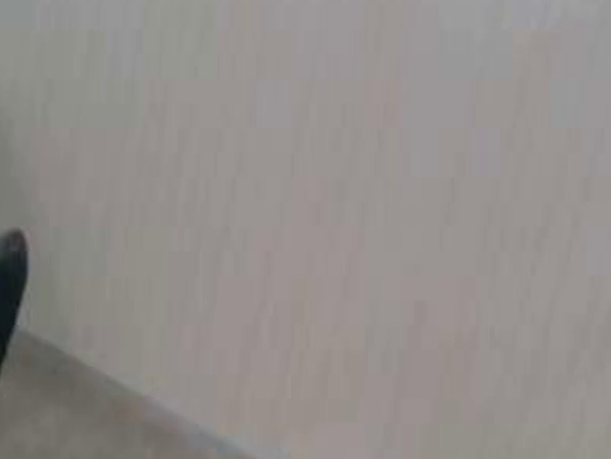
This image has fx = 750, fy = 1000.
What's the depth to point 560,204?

It's roughly 87.7 centimeters from the lens.

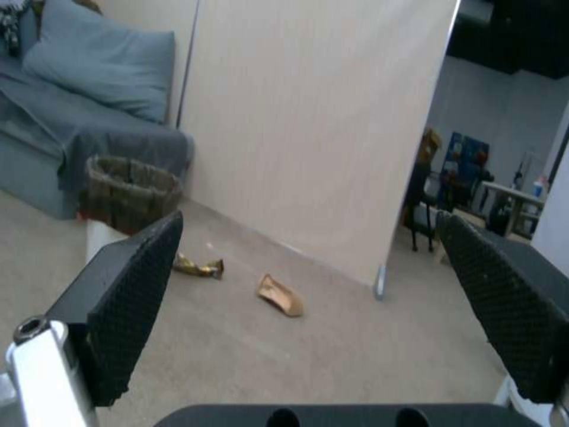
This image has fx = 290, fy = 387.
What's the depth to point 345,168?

It's roughly 162.9 centimeters from the lens.

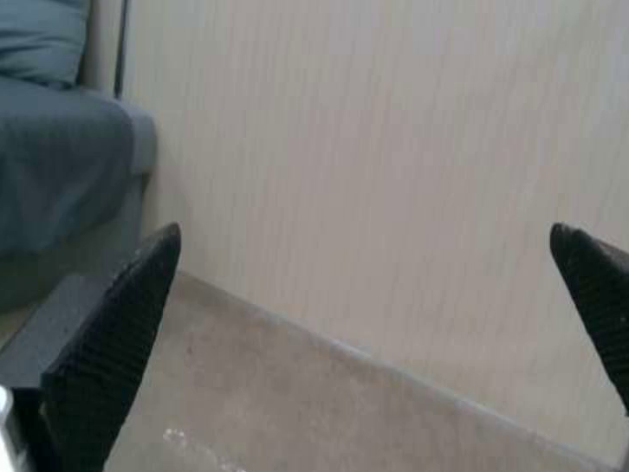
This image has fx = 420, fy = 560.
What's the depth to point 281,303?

It's roughly 109.9 centimeters from the lens.

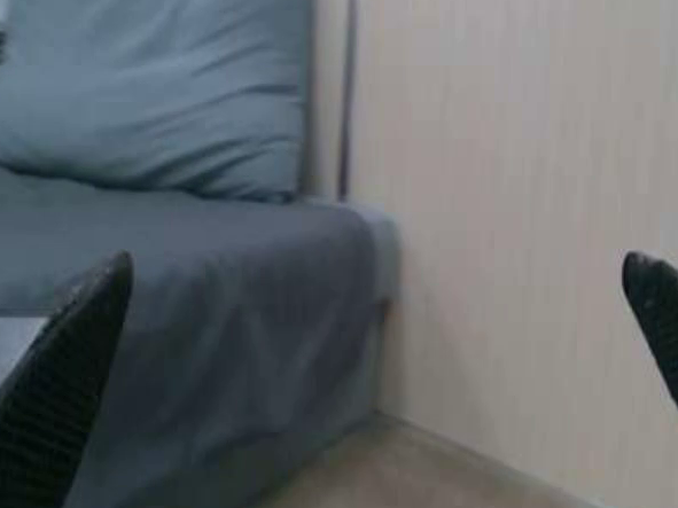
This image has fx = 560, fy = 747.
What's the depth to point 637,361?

It's roughly 84.4 centimeters from the lens.

